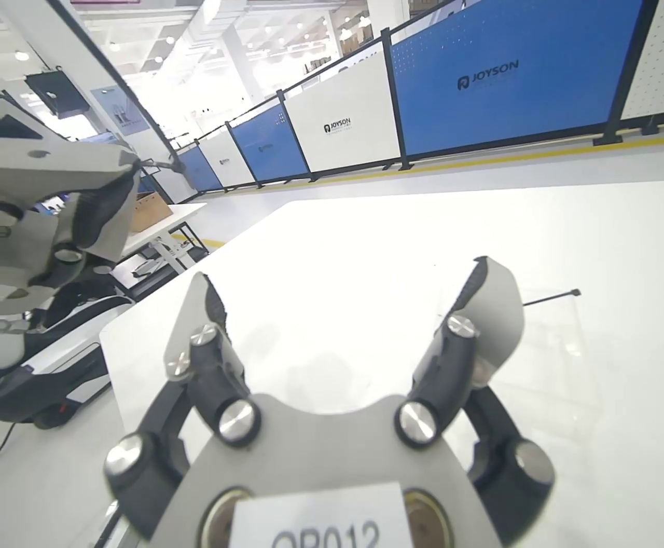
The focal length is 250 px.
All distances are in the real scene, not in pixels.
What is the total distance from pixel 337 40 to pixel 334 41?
75 millimetres

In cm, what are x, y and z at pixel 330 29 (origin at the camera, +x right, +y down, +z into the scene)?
(-10.2, -517.8, 512.5)

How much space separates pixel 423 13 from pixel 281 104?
1545mm

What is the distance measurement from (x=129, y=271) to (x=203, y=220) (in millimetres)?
1095

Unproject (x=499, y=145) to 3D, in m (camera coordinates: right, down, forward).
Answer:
(1.321, -0.948, 1.880)

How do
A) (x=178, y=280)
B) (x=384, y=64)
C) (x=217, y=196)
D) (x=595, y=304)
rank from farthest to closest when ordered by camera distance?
(x=217, y=196)
(x=384, y=64)
(x=178, y=280)
(x=595, y=304)

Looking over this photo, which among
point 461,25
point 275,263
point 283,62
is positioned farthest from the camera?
point 283,62

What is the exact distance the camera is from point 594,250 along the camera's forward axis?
0.249 m

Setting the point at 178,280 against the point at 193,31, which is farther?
the point at 193,31

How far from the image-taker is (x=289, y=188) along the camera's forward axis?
3.013 metres

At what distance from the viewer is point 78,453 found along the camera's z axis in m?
1.160

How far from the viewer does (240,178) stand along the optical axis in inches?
145.14

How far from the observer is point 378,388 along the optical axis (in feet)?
0.705

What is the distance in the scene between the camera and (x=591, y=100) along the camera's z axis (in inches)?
57.49

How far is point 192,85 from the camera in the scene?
190.99 inches

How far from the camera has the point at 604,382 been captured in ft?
0.545

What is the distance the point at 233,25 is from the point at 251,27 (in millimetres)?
353

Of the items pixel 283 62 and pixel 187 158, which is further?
pixel 283 62

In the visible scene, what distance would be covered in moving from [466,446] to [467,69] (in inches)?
91.73

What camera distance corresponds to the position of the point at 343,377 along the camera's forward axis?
234 millimetres

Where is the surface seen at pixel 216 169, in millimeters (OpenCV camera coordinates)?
(-1970, -1559, 3843)

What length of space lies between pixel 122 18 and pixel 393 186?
593.3 centimetres

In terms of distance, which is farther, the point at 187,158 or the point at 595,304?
the point at 187,158
